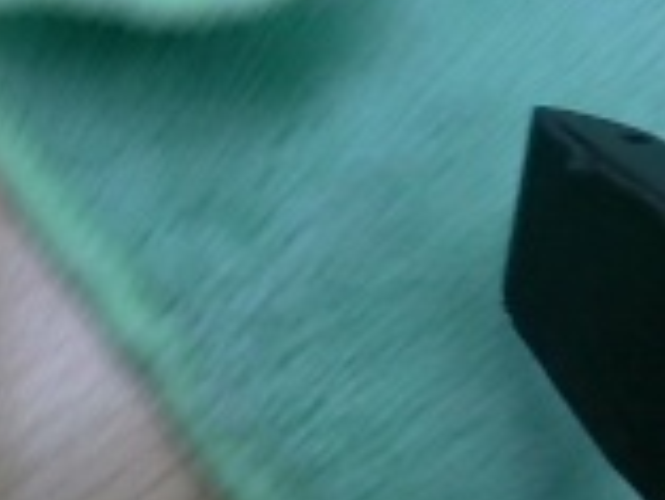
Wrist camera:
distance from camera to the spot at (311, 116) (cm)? About 10.6cm.
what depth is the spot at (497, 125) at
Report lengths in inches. That's 4.3in.
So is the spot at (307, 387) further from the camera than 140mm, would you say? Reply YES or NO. NO.
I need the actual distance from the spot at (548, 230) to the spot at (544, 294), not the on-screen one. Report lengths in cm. That's roughly 0.6cm.
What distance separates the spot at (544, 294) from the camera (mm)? Roughly 98mm from the viewpoint.
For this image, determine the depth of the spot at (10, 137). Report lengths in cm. Its depth is about 10.4cm.
